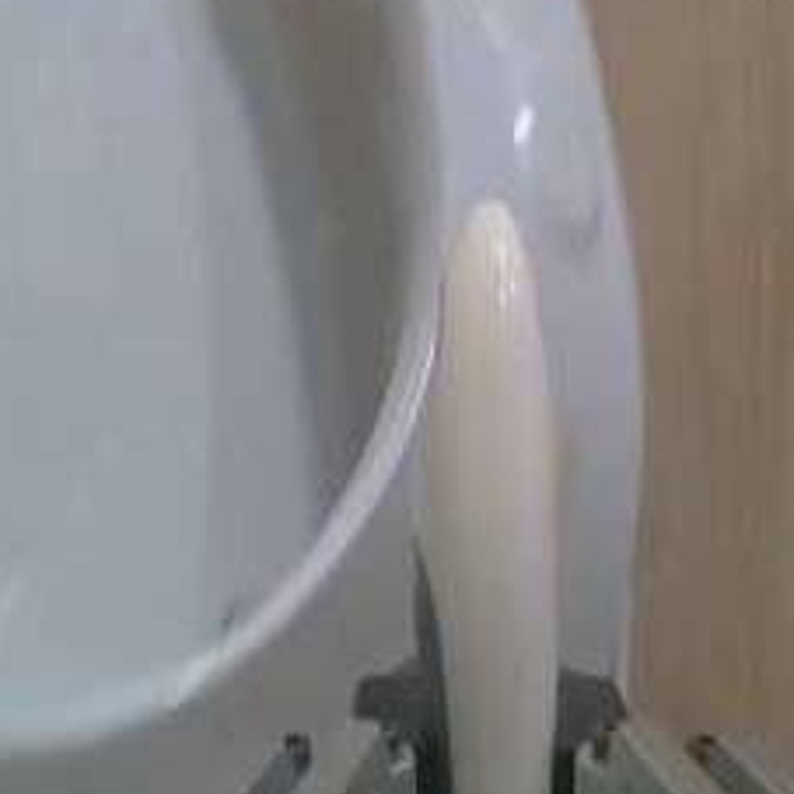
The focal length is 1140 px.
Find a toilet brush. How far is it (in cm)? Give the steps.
Position in the image: (491, 480)
Opposite edges: (421, 521), (557, 521)
Span in pixels = 557 - 421 = 136 px
True span: about 2.1 cm
Depth = focal length * true span / span in pixels = 1140 * 2.1 / 136 = 17.6 cm
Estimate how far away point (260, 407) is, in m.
0.374
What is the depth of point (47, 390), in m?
0.328
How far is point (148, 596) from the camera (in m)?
0.338
